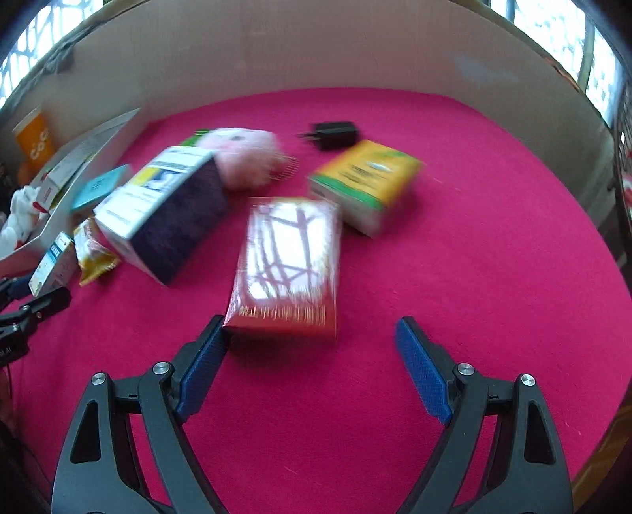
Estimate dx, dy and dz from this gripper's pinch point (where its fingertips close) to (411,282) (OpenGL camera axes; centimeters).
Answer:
(5.7, 2.3, -0.5)

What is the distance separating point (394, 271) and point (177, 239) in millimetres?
129

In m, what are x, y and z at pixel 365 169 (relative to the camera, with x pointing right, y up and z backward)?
(0.035, 0.058, -0.149)

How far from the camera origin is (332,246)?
0.383 ft

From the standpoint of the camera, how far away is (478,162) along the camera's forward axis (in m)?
0.222

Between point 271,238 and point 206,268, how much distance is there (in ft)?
0.174

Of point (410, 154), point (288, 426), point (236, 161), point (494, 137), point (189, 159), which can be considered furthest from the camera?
point (494, 137)

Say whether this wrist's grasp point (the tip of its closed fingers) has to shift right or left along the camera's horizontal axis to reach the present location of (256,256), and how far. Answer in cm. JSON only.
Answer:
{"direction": "left", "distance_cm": 2.8}

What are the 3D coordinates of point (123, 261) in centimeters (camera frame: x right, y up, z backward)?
(-14.4, -0.2, -14.4)

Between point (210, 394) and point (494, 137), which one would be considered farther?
point (494, 137)

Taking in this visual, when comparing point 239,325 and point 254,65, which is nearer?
point 239,325

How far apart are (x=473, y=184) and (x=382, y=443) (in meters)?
0.230

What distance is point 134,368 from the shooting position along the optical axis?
101 mm

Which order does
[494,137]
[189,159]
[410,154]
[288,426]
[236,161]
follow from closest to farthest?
1. [288,426]
2. [189,159]
3. [236,161]
4. [410,154]
5. [494,137]

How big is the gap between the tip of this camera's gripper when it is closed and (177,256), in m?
0.091

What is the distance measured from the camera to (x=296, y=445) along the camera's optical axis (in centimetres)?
8.5

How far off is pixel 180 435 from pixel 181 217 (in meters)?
0.113

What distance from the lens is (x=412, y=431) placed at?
0.086 meters

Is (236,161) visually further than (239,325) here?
Yes

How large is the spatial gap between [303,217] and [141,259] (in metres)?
0.091

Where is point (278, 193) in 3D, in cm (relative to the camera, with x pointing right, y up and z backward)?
(-2.6, 4.9, -17.9)

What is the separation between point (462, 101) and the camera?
15.71 inches

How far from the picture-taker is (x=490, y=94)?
0.376 meters

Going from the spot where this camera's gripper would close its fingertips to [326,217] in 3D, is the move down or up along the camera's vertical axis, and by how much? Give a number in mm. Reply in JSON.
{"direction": "up", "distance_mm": 58}

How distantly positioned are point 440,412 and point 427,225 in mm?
131

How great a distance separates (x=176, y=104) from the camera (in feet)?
1.045

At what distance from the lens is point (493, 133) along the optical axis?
0.948 feet
